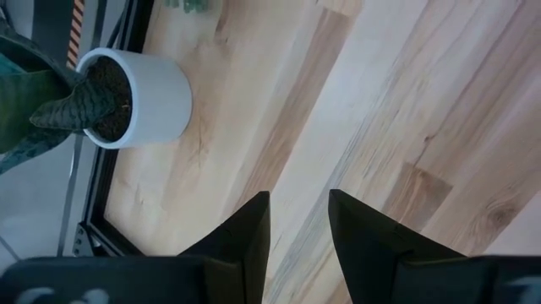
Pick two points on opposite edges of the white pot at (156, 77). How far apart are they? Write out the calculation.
Actual size ≈ 9.2 cm
Edge pixels: (130, 52), (142, 144)
Size in pixels = sqrt((142 - 130)^2 + (144 - 52)^2) = 93 px
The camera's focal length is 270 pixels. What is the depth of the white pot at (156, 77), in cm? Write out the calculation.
Depth = focal length * actual size / size in pixels = 270 * 9.2 / 93 = 26.7 cm
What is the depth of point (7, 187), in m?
2.518
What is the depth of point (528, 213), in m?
0.196
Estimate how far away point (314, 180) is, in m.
0.263
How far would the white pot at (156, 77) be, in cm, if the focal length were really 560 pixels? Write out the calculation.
Depth = focal length * actual size / size in pixels = 560 * 9.2 / 93 = 55.4 cm
